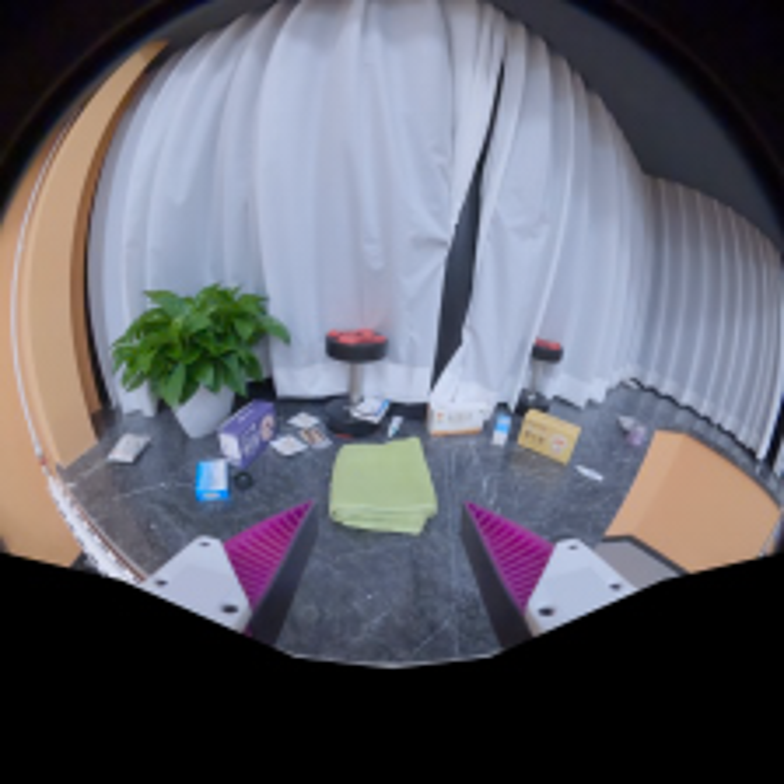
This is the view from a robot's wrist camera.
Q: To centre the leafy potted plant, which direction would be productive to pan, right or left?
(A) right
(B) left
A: B
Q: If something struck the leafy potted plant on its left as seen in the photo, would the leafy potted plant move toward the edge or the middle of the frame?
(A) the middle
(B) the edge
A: A
